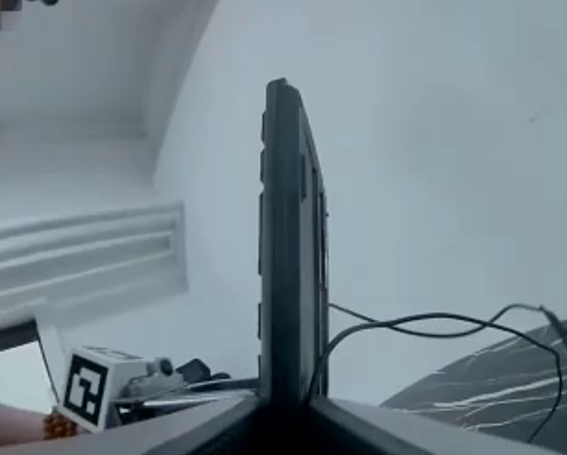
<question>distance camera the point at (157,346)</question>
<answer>About 1.67 meters.</answer>
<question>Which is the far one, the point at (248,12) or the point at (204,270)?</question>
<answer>The point at (204,270).</answer>
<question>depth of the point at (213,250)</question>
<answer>About 1.58 meters.</answer>
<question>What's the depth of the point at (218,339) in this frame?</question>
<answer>About 1.73 meters.</answer>
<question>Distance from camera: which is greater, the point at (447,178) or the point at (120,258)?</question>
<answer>The point at (120,258).</answer>
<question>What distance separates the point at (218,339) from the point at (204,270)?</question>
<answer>About 0.47 meters.</answer>
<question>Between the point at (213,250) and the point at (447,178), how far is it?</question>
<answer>About 1.26 meters.</answer>
